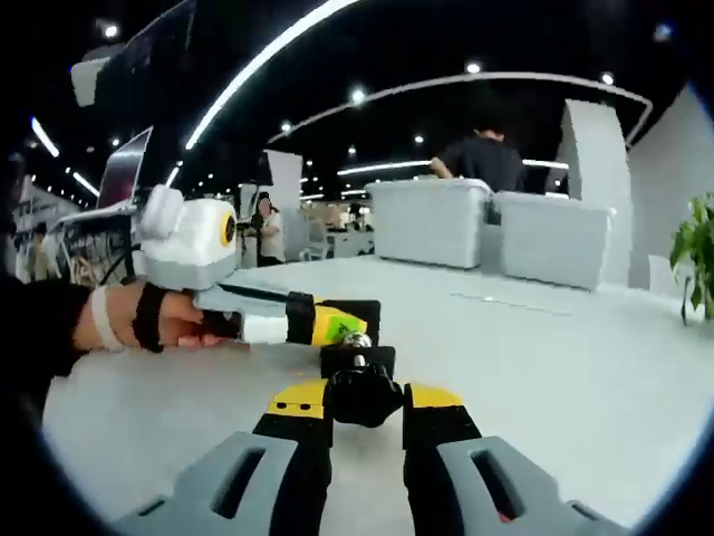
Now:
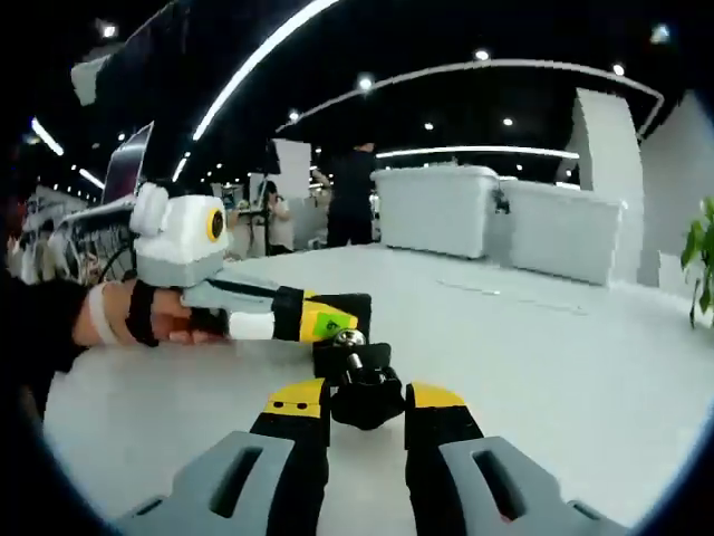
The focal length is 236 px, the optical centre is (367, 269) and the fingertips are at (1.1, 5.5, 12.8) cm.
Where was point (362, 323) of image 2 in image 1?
[371, 327]
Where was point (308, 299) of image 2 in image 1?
[319, 304]
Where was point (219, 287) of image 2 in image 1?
[229, 291]
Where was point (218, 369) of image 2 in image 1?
[224, 372]
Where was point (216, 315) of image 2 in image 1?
[229, 319]
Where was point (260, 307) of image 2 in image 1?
[274, 311]
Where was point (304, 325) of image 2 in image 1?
[316, 329]
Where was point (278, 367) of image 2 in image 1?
[284, 370]
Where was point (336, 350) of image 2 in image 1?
[343, 352]
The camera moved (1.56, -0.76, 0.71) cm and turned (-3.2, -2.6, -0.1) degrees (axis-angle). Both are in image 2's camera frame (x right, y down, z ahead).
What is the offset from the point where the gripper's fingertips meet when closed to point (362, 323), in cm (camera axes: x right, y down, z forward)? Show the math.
Same point in image 1: (371, 327)
Lens distortion: small
With the camera's turn undone = (371, 327) rotated by (3.2, 2.6, 0.1) degrees = (382, 313)
Disparity in x = 382 - 362 = 20 px
Pixels from centre = 382 - 367 = 15 px
Depth = (focal length * move right - pixels from centre * move ahead) / disparity = (236 * 1.56 - 15 * 0.71) / 20 = (368.16 - 10.65) / 20 = 357.51 / 20 = 17.9 cm
Right of the camera = (x - centre x) * depth / focal length = (362 - 367) * 17.9 / 236 = -0.4 cm
Down from the camera = (y - centre y) * depth / focal length = (323 - 269) * 17.9 / 236 = 4.1 cm
From the fingertips = (right, down, depth) - fingertips = (-0.4, 4.1, 17.9) - (1.1, 5.5, 12.8) = (-1.5, -1.4, 5.1) cm
Would the fingertips close on that exact spot? no
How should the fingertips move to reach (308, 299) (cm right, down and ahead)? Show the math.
Same point in image 1: (319, 304)
Lens distortion: small
With the camera's turn undone = (319, 304) rotated by (3.2, 2.6, 0.1) degrees = (330, 290)
Disparity in x = 330 - 308 = 22 px
Pixels from centre = 330 - 367 = -37 px
Depth = (focal length * move right - pixels from centre * move ahead) / disparity = (236 * 1.56 - (-37) * 0.71) / 22 = (368.16 - (-26.27)) / 22 = 394.43 / 22 = 17.9 cm
Right of the camera ≈ -4.6 cm
Down from the camera ≈ 2.4 cm
From the fingertips = (right, down, depth) - fingertips = (-4.6, 2.4, 17.9) - (1.1, 5.5, 12.8) = (-5.7, -3.1, 5.1) cm
Would the fingertips close on that exact spot? no
